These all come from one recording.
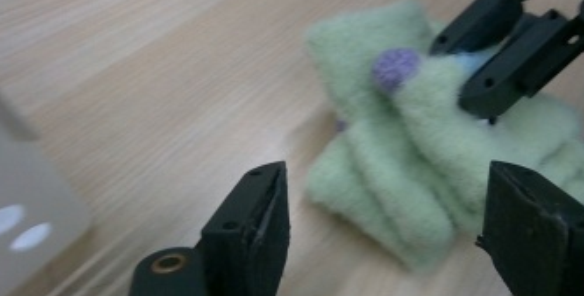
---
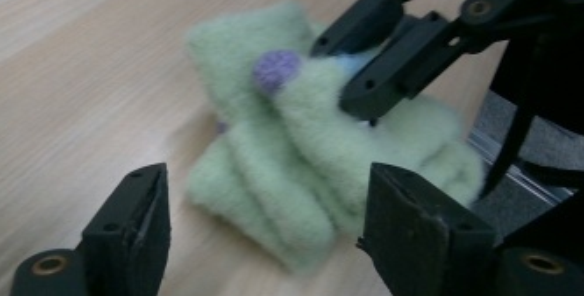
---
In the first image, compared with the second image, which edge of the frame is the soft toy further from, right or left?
left
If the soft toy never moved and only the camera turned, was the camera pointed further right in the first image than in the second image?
no
